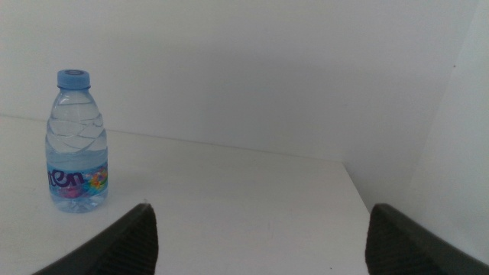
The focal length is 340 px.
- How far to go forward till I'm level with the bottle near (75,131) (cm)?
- 25.5 centimetres.
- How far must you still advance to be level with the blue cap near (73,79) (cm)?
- 26.3 centimetres.
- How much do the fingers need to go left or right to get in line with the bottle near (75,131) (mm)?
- 191 millimetres left.
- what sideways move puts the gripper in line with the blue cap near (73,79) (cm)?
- 18.7 centimetres left.
